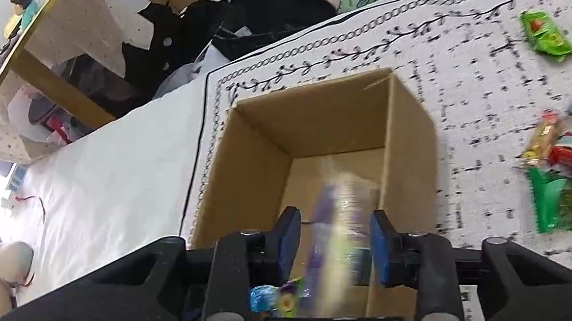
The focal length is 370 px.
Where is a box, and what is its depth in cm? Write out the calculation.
Position in the image: (363, 122)
Opposite edges: (202, 200), (437, 151)
Apparent size = √((437 - 202)² + (200 - 151)²) = 240 px
Physical size ≈ 18.4 cm
Distance from the camera = focal length · physical size / apparent size = 370 · 18.4 / 240 = 28.4 cm
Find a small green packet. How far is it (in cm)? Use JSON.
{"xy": [545, 38], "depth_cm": 27.7}
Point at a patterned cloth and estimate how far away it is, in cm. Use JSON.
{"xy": [450, 32], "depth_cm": 34.9}
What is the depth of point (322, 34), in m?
0.445
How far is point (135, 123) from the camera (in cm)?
56.6
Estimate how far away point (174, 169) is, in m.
0.466
